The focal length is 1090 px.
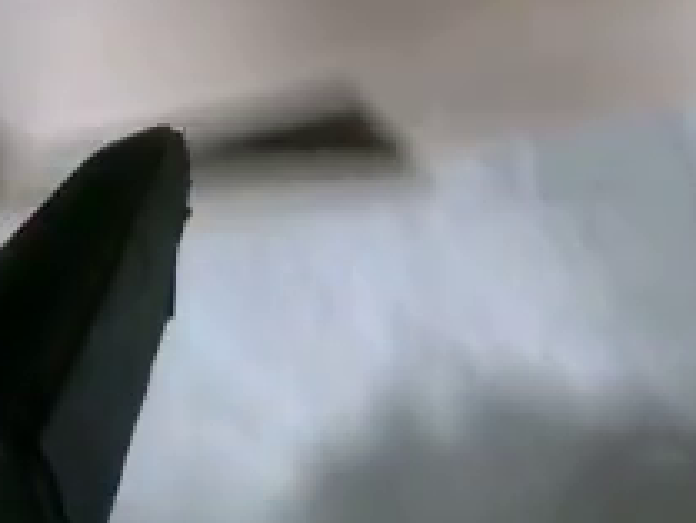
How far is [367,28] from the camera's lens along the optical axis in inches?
12.42

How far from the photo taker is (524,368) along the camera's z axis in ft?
2.480

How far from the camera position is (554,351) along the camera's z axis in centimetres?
74.5

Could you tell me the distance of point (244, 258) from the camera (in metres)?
0.849

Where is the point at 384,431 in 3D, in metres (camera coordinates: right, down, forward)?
(0.030, 0.123, 0.810)

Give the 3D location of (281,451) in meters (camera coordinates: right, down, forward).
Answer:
(-0.046, 0.142, 0.852)

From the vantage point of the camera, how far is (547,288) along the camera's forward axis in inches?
29.21

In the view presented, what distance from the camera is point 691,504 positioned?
71.3 cm

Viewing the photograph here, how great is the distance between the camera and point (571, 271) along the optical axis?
73.3 cm

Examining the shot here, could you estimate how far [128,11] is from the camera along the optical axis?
0.352m

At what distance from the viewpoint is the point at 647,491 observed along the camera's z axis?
2.381 ft

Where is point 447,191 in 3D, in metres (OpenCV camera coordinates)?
(0.072, -0.049, 0.767)
